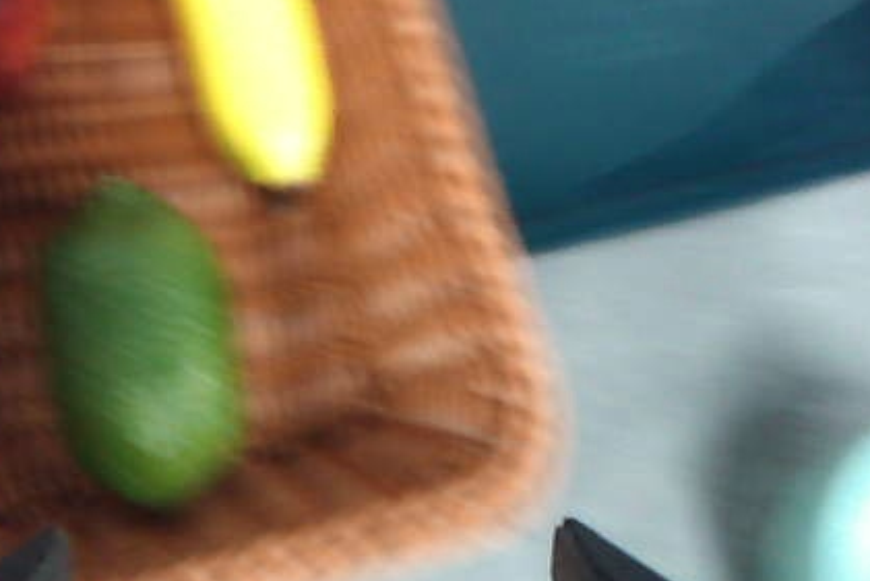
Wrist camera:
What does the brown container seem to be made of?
Woven wicker or rattan
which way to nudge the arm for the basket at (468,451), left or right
The answer is right.
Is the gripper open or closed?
It's open
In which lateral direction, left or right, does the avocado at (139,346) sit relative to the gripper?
That's left.
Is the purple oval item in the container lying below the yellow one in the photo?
The oval item below the yellow one is green, not purple.
